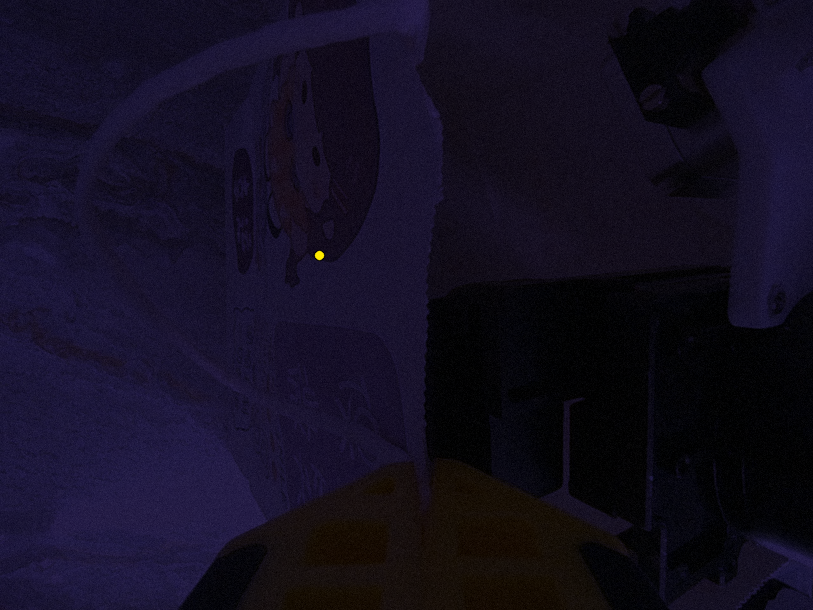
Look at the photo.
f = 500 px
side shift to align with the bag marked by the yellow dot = left by 0.025 m
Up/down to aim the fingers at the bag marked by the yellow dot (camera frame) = up
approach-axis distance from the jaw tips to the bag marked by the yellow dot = 0.050 m
